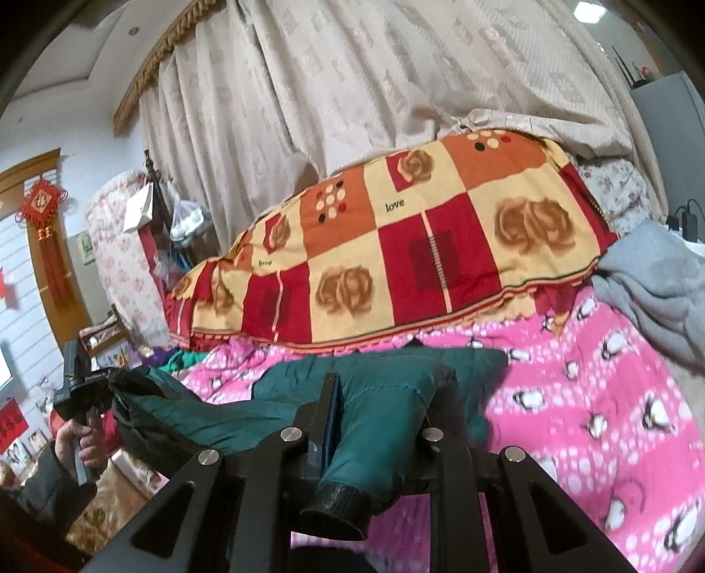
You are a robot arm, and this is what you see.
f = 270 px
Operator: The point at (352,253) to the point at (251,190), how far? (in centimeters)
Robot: Best guess: 85.4 cm.
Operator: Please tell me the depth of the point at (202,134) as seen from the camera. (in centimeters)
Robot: About 114.4 cm from the camera.
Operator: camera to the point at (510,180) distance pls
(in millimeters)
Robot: The point at (510,180) sits about 522 mm away.
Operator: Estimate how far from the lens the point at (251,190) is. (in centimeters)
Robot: Somewhere near 124.5 cm.
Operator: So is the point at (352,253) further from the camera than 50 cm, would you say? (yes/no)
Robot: yes
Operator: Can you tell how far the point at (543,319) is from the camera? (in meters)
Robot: The camera is 0.474 m from the point at (543,319).
